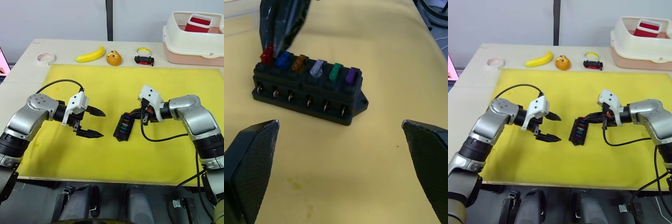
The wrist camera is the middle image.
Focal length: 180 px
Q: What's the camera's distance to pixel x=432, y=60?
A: ~0.242 m
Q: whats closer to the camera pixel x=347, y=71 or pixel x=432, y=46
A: pixel x=347, y=71
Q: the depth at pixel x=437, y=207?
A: ~0.074 m
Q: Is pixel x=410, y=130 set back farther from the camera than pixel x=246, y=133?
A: yes
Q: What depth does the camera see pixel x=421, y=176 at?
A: ~0.086 m
